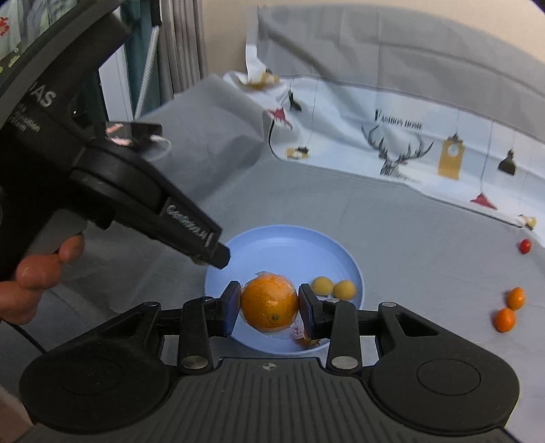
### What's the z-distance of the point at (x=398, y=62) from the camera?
Close to 17.9 inches.

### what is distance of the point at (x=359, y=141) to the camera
Its depth is about 23.3 inches.

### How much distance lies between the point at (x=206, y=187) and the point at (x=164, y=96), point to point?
The distance is about 24.0 inches.

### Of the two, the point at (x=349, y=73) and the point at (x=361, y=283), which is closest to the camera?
That's the point at (x=361, y=283).

